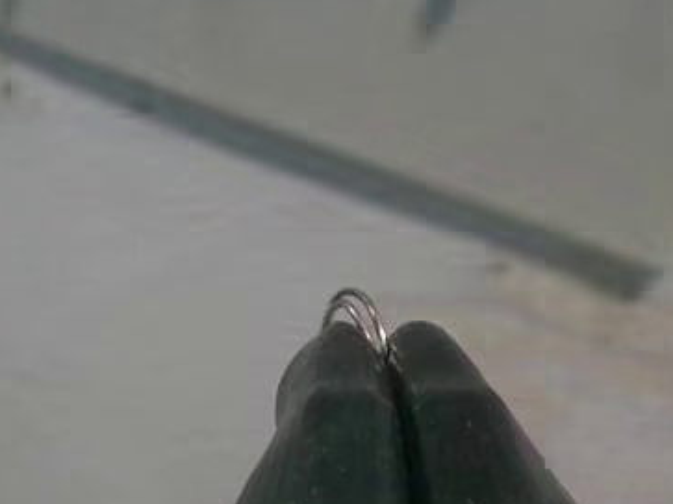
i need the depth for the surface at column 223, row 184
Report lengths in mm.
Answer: 217 mm.
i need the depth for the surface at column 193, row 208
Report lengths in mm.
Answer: 224 mm.
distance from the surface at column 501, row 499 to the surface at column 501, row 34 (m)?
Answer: 0.128 m.
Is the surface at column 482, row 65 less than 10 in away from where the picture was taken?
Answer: Yes.
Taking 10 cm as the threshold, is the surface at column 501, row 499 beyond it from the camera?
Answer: No.
